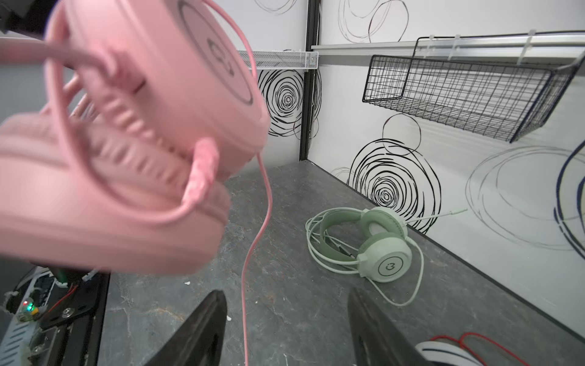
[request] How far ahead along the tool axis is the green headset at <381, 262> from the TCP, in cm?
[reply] About 22.3 cm along the axis.
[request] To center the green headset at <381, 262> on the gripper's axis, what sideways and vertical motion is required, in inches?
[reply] The gripper should go 7.4 in right and 8.7 in down.
